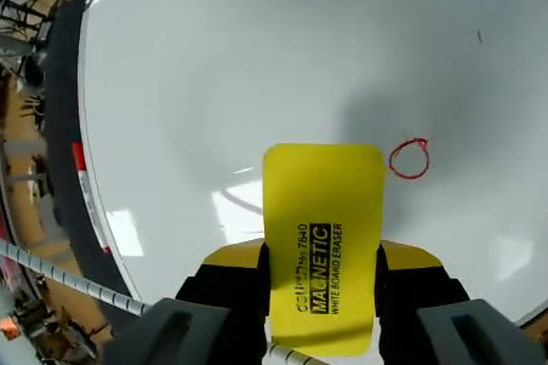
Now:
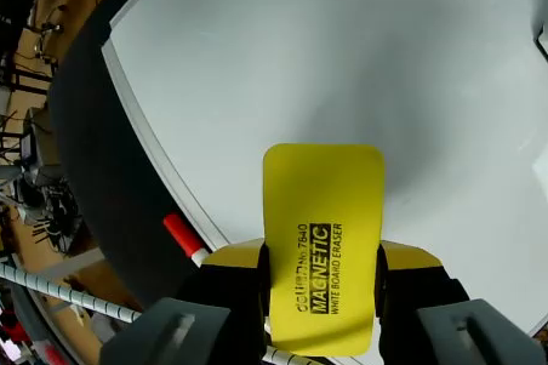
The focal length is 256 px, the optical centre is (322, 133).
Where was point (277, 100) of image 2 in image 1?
[131, 102]
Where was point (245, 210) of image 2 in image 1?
[103, 159]
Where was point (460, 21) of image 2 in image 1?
[274, 88]
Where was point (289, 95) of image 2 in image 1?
[137, 102]
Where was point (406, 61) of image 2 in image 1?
[204, 109]
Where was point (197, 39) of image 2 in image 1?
[117, 39]
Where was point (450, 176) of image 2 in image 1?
[203, 209]
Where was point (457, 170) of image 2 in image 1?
[210, 209]
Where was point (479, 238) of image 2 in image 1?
hidden
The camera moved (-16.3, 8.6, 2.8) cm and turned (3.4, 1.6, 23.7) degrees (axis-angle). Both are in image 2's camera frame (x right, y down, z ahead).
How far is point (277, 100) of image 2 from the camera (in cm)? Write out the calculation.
Match in image 1: (131, 102)
Lens distortion: too large to triangulate
Estimated depth: about 17.3 cm
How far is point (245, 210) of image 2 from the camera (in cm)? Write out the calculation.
Match in image 1: (103, 159)
Lens distortion: too large to triangulate
Estimated depth: about 17.0 cm
